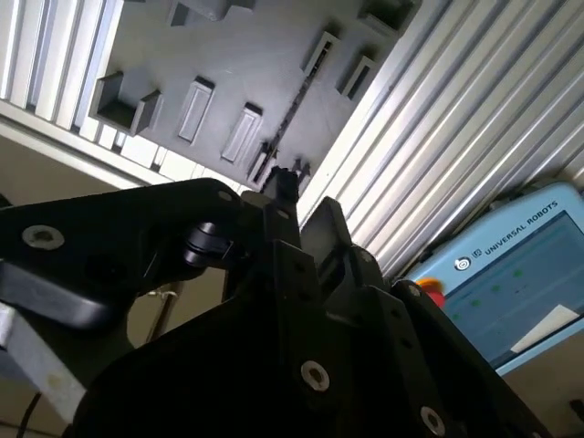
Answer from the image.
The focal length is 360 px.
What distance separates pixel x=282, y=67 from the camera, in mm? 308
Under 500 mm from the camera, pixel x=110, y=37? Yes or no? yes
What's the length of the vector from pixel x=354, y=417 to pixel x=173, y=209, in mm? 63
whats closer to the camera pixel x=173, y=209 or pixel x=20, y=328 pixel x=20, y=328
